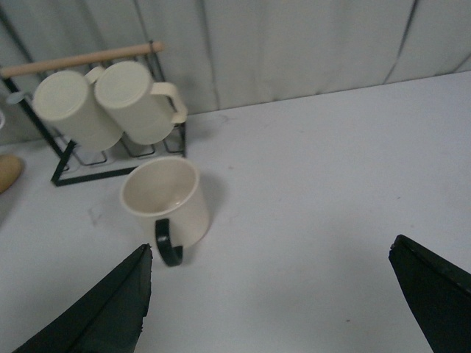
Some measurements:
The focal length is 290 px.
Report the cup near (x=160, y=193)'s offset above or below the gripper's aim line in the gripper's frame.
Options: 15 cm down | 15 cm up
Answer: 15 cm down
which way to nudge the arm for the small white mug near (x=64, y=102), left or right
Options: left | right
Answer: left
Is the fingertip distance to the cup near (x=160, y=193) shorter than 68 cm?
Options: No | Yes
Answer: Yes
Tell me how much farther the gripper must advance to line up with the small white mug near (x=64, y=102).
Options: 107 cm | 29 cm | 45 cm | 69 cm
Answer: 29 cm
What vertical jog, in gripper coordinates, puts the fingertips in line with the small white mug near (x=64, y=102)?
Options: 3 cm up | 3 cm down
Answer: 3 cm down
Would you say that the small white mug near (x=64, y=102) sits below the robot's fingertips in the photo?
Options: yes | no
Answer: no
